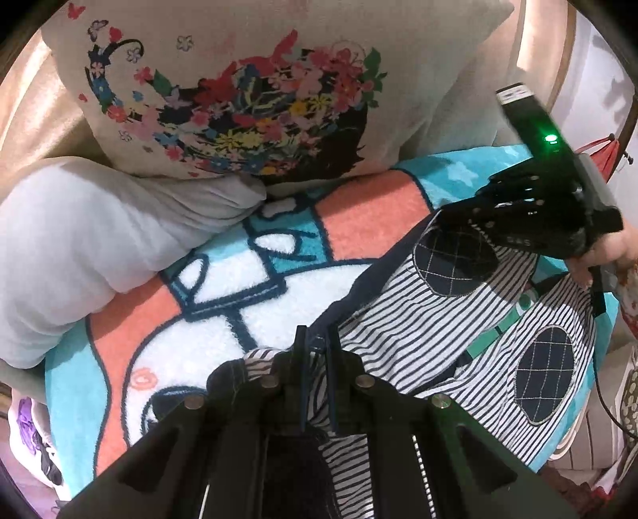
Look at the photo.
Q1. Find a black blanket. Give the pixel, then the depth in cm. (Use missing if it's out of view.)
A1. missing

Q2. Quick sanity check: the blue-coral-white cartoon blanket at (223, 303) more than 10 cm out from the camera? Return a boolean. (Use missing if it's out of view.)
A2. true

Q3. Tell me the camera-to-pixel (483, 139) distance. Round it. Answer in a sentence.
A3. Measured from the camera, pixel (483, 139) is 33 cm away.

